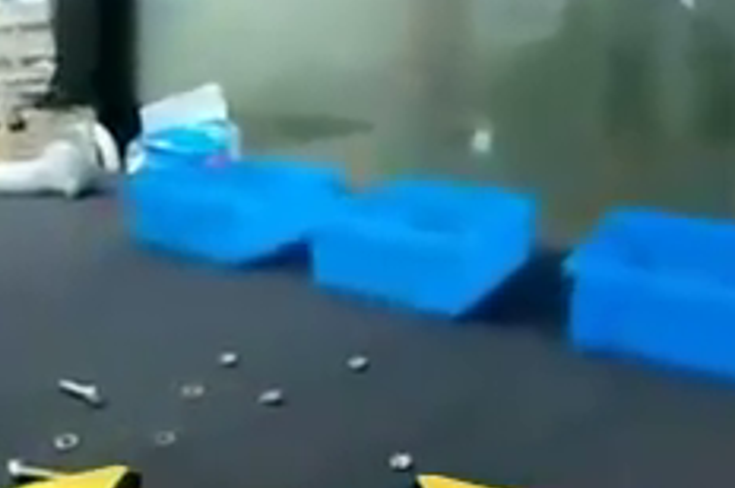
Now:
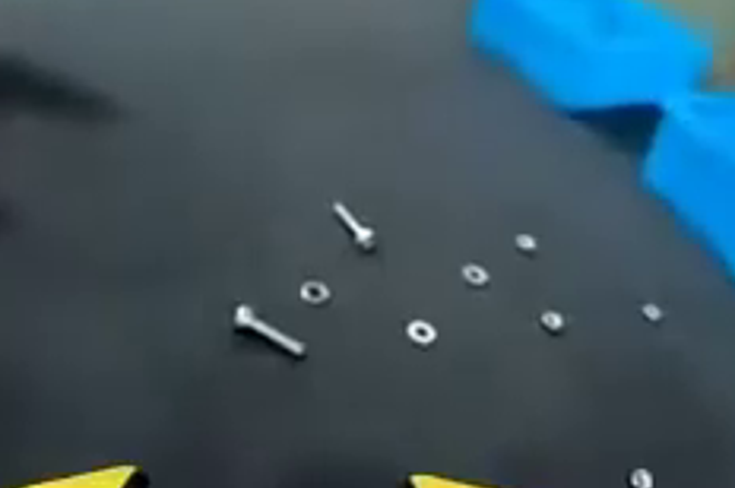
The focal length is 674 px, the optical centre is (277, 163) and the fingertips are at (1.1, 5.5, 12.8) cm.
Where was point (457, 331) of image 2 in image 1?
[192, 429]
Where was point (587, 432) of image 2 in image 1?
[342, 453]
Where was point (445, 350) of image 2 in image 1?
[188, 443]
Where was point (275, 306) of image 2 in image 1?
[37, 456]
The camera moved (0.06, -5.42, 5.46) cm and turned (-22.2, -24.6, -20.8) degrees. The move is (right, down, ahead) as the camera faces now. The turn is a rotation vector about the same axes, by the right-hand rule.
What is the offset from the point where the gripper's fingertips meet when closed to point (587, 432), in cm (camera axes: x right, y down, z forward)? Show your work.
Same point in image 1: (342, 453)
Lens distortion: too large to triangulate
Depth by eye ~ 20.4 cm
Right of the camera ~ 10.8 cm
Down from the camera ~ 9.4 cm
Offset = (right, down, depth) - fingertips = (10.8, 9.4, 20.4) - (1.1, 5.5, 12.8) = (9.7, 3.9, 7.6) cm
Is that point where the fingertips would close? no
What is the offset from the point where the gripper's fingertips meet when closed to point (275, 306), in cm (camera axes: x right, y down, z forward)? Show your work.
Same point in image 1: (37, 456)
Lens distortion: too large to triangulate
Depth by eye ~ 23.2 cm
Right of the camera = (x - centre x) * depth / focal length = (275 - 277) * 23.2 / 674 = -0.1 cm
Down from the camera = (y - centre y) * depth / focal length = (306 - 163) * 23.2 / 674 = 4.9 cm
Offset = (right, down, depth) - fingertips = (-0.1, 4.9, 23.2) - (1.1, 5.5, 12.8) = (-1.2, -0.6, 10.4) cm
Is that point where the fingertips would close? no
